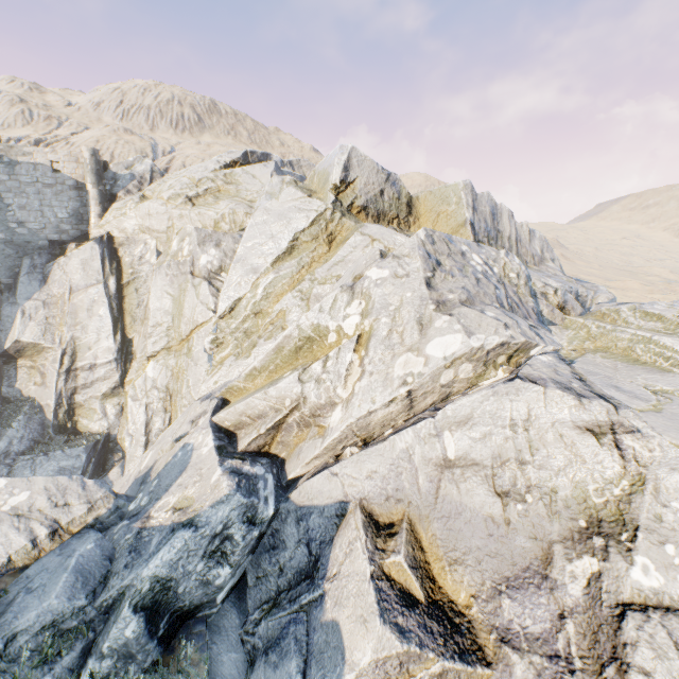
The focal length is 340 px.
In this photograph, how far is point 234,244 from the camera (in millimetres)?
18969

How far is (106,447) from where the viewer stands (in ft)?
66.0

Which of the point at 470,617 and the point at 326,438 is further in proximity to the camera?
the point at 326,438

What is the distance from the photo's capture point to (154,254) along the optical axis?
23.0 metres

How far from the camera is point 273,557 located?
668 cm

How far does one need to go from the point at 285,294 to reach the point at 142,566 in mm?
11277

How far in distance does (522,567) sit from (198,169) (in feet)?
95.1

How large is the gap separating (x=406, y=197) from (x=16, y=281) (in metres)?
26.4

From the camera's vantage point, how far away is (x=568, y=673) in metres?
3.54

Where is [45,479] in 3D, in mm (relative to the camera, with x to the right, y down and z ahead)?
(-8008, 3795, 9234)

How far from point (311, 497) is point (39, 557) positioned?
6591 mm

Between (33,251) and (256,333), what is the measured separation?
2030 cm

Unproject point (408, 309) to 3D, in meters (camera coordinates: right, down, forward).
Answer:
(1.65, -0.72, 8.05)

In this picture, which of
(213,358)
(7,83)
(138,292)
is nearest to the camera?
(213,358)

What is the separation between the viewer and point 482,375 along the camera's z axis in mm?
7793

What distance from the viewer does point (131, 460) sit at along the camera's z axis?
17031mm

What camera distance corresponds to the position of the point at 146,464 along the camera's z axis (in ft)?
39.3

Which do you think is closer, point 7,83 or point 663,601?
point 663,601

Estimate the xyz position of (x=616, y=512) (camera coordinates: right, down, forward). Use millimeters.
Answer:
(3460, 2164, 4234)

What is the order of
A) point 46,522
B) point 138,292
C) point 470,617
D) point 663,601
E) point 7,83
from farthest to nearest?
point 7,83 > point 138,292 > point 46,522 > point 470,617 > point 663,601

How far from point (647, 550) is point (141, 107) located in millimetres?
101986

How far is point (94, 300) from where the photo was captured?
72.4ft

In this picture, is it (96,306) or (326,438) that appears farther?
(96,306)
